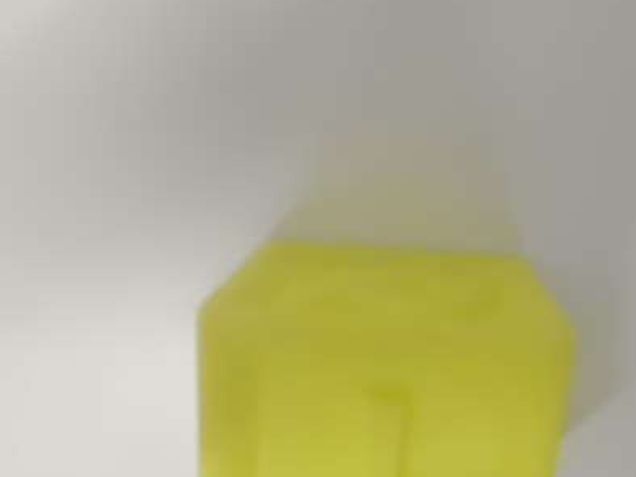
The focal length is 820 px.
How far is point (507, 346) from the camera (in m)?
0.118
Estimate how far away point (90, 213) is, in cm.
16.4
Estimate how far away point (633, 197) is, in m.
0.162
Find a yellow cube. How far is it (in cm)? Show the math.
Location: (383, 385)
Edge pixels: (201, 431), (553, 457)
Apparent size = √((553 - 201)² + (457 - 431)²) = 353 px
Actual size ≈ 5.2 cm
Depth = focal length × actual size / apparent size = 820 × 5.2 / 353 = 12.1 cm
